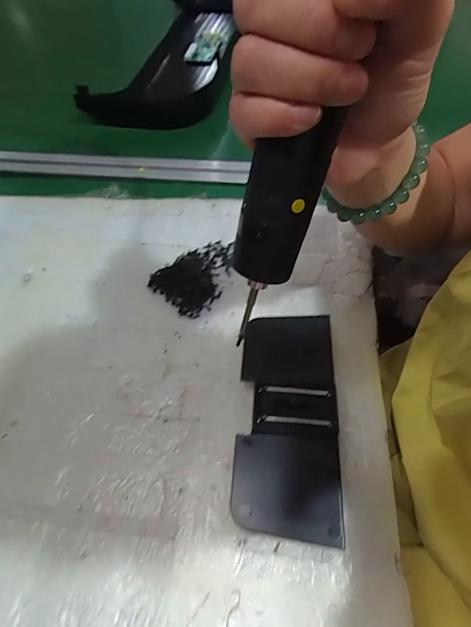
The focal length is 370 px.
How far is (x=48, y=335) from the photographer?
0.340 meters

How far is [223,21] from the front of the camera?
2.200 feet

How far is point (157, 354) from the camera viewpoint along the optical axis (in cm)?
32.3

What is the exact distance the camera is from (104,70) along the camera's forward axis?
1017 millimetres

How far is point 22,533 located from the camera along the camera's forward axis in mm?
251

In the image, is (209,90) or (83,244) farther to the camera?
(209,90)

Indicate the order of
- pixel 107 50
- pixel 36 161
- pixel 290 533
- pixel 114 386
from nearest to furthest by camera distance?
pixel 290 533 → pixel 114 386 → pixel 36 161 → pixel 107 50

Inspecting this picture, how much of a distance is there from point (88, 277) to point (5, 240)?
0.377 ft

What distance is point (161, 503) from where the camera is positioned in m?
0.258

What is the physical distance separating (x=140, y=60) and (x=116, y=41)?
0.105 m

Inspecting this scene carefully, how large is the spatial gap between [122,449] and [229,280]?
0.584 ft

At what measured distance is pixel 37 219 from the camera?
41.6 cm

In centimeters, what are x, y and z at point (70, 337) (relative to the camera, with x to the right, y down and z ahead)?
(-15.1, 2.2, 33.9)

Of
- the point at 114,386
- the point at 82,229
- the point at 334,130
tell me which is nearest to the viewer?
the point at 334,130

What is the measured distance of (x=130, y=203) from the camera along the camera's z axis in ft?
1.419

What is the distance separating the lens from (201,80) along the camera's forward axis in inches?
26.43

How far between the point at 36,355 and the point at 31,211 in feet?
0.616

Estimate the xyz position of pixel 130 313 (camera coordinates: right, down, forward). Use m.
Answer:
(-0.100, 0.000, 0.351)

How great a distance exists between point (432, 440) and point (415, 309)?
0.856m

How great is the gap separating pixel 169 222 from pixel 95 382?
0.630 feet

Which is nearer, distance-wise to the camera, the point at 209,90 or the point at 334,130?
the point at 334,130

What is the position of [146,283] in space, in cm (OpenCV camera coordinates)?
(-8.7, -3.0, 36.5)

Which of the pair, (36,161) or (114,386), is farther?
(36,161)
